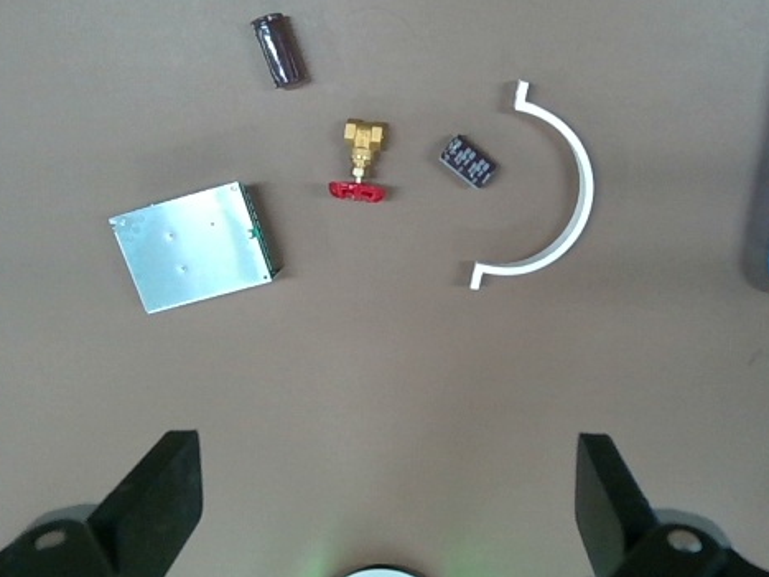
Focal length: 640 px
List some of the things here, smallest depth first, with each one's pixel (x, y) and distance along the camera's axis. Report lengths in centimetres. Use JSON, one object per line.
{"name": "black cylindrical capacitor", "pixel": [274, 32], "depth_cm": 56.1}
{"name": "brass valve", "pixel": [364, 139], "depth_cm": 57.8}
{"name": "small black capacitor", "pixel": [460, 155], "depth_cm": 58.0}
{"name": "white curved plastic handle", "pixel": [585, 190], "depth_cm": 58.6}
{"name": "silver metal box", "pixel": [206, 244], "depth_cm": 59.1}

